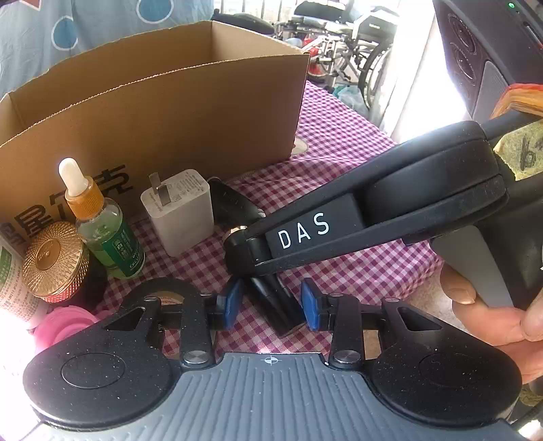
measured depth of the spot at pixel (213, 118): 163 millimetres
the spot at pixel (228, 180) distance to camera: 218 millimetres
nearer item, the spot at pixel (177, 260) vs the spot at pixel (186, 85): the spot at pixel (186, 85)
